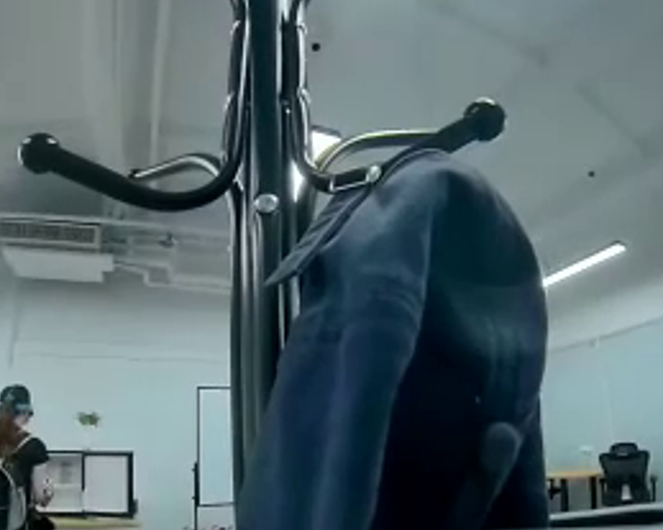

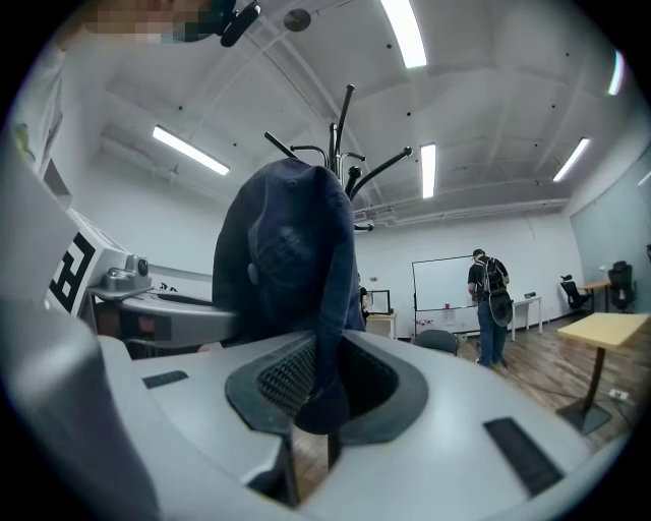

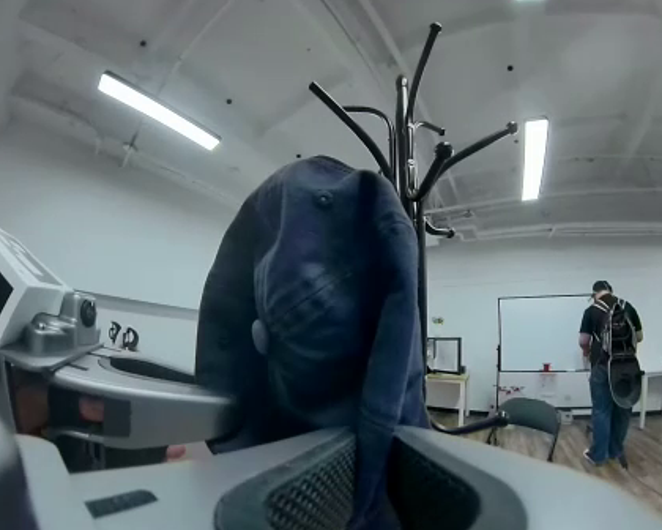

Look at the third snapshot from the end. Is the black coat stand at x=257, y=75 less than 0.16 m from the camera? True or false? False.
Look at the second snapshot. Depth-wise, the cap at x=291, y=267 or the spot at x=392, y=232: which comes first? The cap at x=291, y=267.
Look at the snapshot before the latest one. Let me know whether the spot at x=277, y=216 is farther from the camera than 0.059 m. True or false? True.
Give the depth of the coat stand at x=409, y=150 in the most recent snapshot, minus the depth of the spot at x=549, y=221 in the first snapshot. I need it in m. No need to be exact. -4.0 m.
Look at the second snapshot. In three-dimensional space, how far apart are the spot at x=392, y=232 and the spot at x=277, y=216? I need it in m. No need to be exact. 4.0 m.
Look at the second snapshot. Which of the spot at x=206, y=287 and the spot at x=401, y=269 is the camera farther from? The spot at x=401, y=269.
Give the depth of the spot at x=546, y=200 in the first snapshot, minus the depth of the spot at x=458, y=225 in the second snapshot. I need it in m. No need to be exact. 1.2 m.
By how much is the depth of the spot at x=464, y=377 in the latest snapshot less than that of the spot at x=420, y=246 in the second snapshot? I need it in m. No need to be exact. 1.0 m.
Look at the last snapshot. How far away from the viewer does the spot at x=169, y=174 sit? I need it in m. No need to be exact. 3.1 m.
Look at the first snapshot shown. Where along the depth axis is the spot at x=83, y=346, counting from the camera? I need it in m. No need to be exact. 3.1 m.
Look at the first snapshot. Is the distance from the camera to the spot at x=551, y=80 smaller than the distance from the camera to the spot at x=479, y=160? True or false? True.
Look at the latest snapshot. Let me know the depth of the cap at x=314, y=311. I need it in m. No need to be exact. 0.1 m.
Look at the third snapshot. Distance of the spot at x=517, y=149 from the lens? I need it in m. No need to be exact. 2.4 m.
